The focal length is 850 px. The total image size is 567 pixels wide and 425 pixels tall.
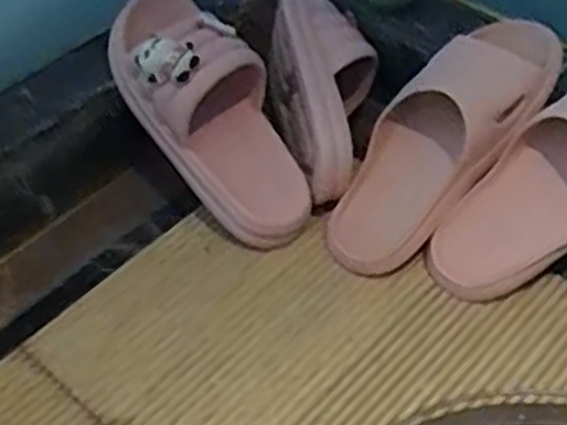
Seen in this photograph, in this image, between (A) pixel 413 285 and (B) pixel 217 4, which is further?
(B) pixel 217 4

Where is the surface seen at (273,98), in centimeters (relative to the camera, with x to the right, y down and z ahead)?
(-1.0, -10.9, 81.4)

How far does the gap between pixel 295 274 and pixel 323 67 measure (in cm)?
18.2

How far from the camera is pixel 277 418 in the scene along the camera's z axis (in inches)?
25.01

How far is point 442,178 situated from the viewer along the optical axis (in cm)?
71.3

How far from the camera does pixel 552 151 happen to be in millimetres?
679

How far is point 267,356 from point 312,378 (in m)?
0.039

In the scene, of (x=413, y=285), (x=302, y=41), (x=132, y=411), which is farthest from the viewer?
(x=302, y=41)

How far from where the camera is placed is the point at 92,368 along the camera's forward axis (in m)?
0.658

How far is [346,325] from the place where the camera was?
2.247 feet

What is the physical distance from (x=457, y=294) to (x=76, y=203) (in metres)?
0.341

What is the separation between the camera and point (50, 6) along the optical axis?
2.229ft

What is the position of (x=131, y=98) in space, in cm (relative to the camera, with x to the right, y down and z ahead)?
(-12.8, -9.6, 71.4)

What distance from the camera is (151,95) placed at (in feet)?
2.287

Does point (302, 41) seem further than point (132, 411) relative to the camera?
Yes

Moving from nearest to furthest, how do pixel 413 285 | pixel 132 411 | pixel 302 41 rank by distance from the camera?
pixel 132 411 < pixel 413 285 < pixel 302 41

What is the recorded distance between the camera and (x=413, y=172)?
727mm

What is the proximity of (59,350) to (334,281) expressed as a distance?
0.231 metres

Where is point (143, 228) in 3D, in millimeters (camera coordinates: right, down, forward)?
(-129, 15, 783)

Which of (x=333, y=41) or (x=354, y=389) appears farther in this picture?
(x=333, y=41)

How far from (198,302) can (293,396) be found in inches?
4.41

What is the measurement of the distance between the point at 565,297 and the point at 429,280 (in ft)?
0.359

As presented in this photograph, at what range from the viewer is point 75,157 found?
74.8 cm
